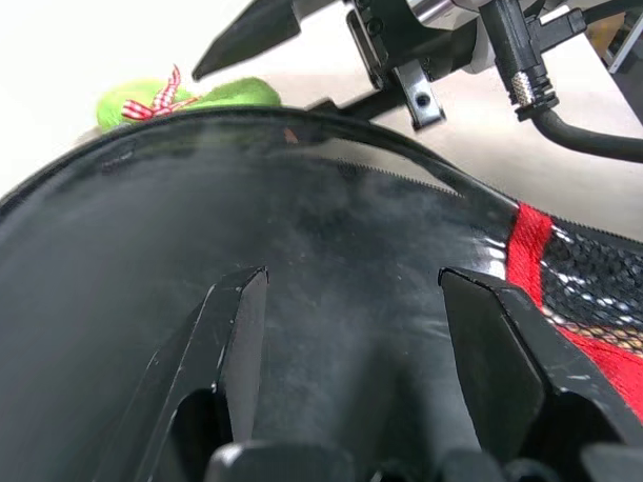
Between the black fabric at pixel x=333, y=223 and the surface at x=325, y=221, the distance is 3 mm.
The real-world distance between the surface at x=558, y=360 and the surface at x=601, y=318 is approximately 87 mm.
The surface at x=601, y=318 has a depth from the camera of 132 mm.
